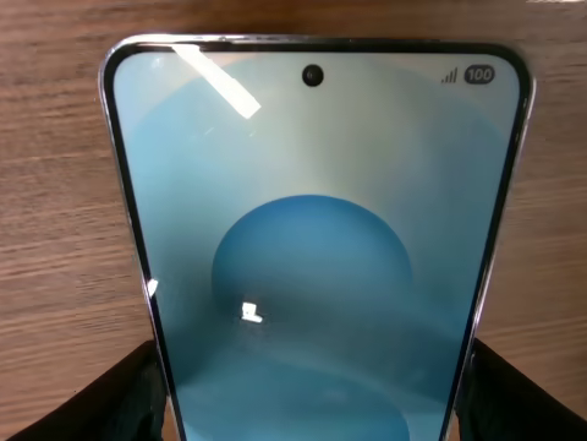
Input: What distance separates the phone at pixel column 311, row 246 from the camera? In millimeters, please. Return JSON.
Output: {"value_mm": 76}
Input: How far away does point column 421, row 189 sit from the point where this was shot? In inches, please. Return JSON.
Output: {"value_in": 2.7}
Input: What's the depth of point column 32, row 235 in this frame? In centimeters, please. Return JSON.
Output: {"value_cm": 11.0}
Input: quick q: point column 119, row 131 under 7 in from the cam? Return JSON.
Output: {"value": true}
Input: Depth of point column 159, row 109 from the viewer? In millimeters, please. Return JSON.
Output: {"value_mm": 65}
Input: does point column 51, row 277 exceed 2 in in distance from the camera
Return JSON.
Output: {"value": true}
